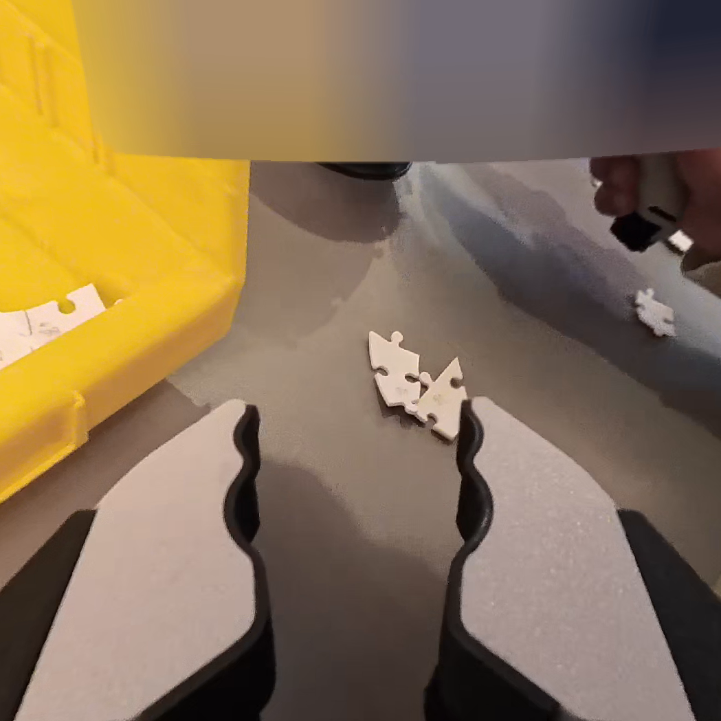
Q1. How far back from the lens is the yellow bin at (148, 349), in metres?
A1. It's about 0.156 metres away.

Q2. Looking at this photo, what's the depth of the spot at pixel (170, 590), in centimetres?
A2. 7.3 centimetres, roughly.

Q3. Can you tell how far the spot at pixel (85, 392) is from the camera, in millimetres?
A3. The depth is 142 millimetres.

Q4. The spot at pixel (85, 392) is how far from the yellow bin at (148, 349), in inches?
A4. My estimate is 0.8 inches.

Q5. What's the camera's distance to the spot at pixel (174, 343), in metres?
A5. About 0.167 metres.

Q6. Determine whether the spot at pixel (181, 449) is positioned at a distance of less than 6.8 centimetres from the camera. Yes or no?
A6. no

